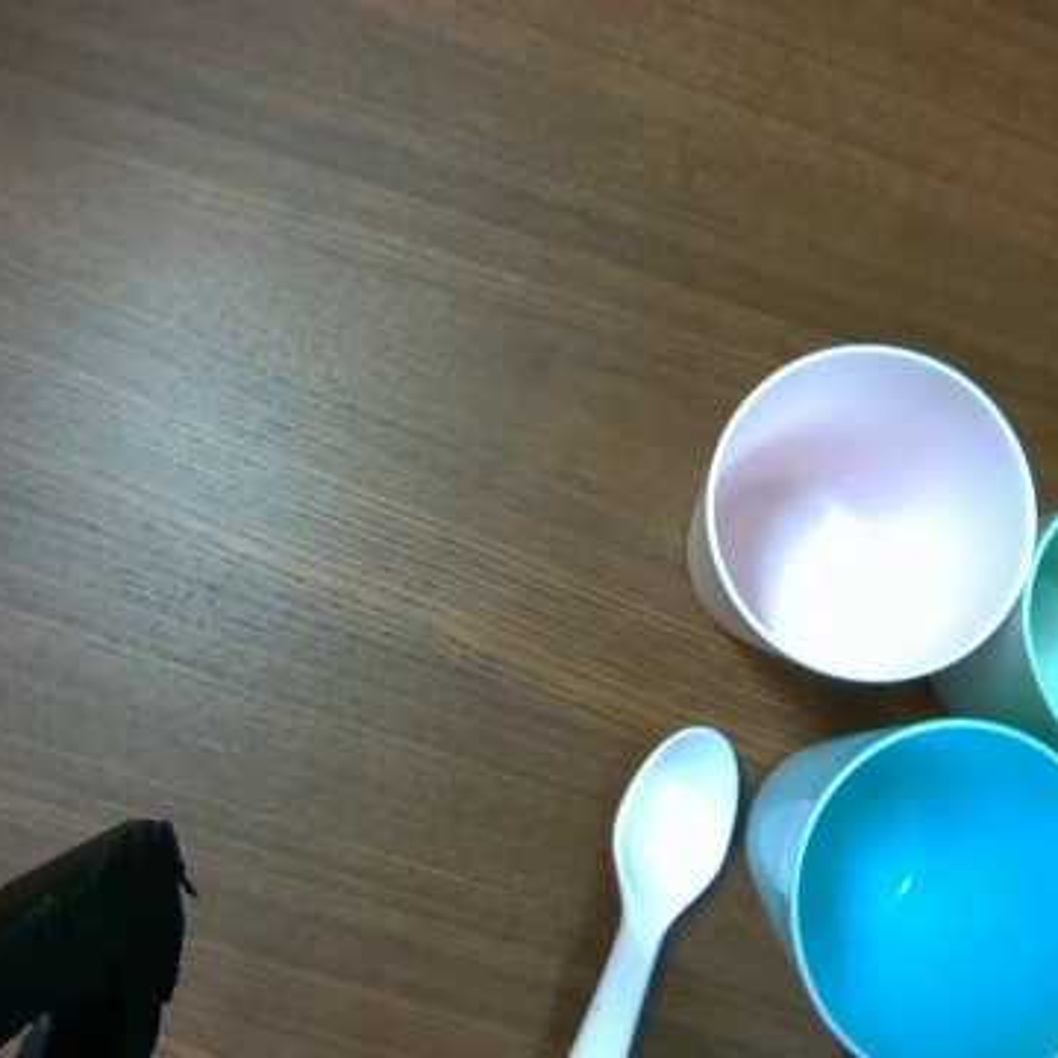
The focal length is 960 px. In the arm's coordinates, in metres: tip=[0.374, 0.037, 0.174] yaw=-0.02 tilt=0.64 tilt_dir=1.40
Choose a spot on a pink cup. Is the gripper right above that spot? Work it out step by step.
Pink cup: pixel (862, 530)
Going straight down, the gripper lands at: (566, 760)
Gap right in the image ≈ 0.088 m
Gap up in the image ≈ 0.069 m
Image right, in the arm's axes = (cos(yaw), sin(yaw)) = (cos(-0.02), sin(-0.02)) = (1.000, -0.020)
Image up, in the arm's axes = (-sin(yaw), cos(yaw)) = (0.020, 1.000)
Move = gap right × image right + gap up × image up = 0.088 × (1.000, -0.020) + 0.069 × (0.020, 1.000) = (0.089, 0.067) m
Goal = tip + move = (0.374, 0.037) + (0.089, 0.067) = (0.463, 0.104) m
Distance to move = √(0.089² + 0.067²) = 0.111 m
Lined up (within 0.02 m)? 0.111 ≥ 0.02, so no
